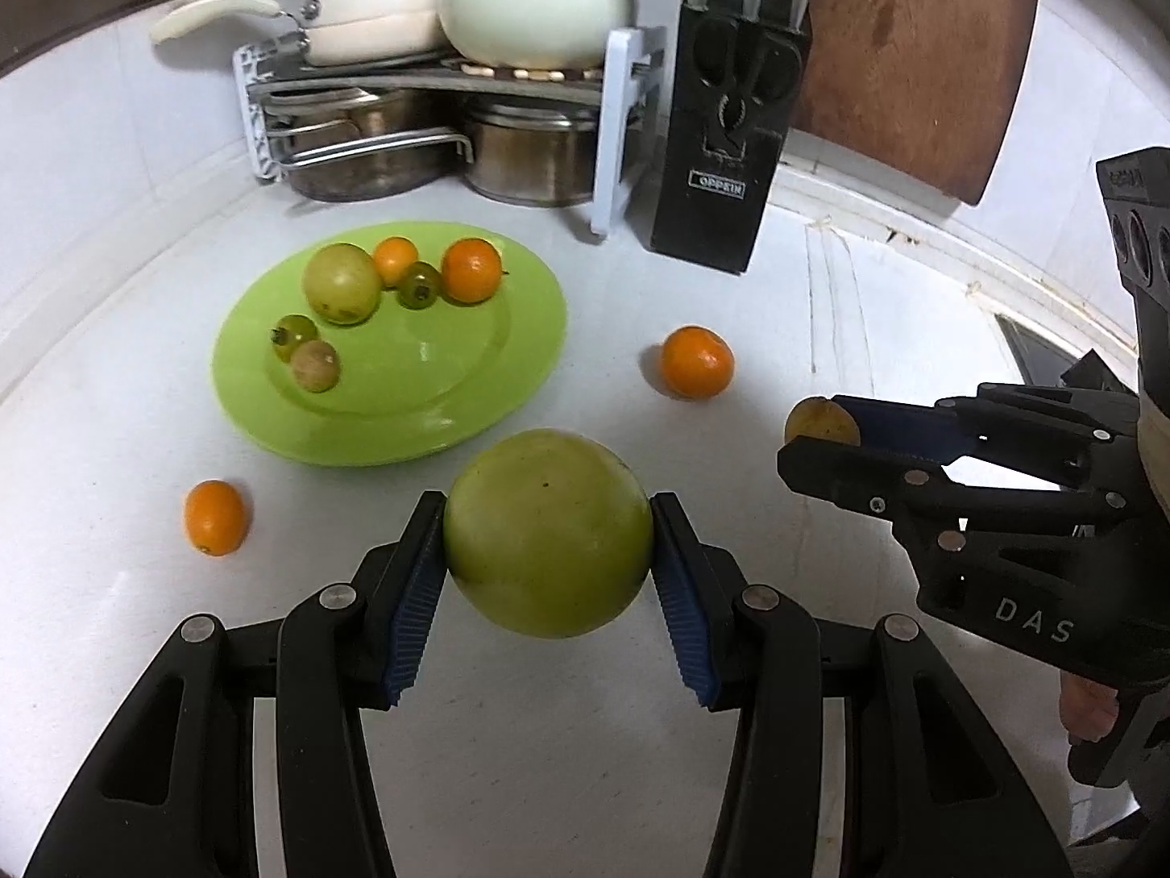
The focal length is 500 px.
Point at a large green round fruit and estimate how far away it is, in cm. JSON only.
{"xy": [546, 534], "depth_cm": 9.0}
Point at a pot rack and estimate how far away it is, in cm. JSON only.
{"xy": [264, 68], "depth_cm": 37.8}
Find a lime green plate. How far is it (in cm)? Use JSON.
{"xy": [425, 380], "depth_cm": 26.7}
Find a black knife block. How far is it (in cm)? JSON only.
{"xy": [739, 72], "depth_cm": 25.4}
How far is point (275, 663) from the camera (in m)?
0.063
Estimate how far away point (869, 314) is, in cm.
34.6
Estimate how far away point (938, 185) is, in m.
0.357
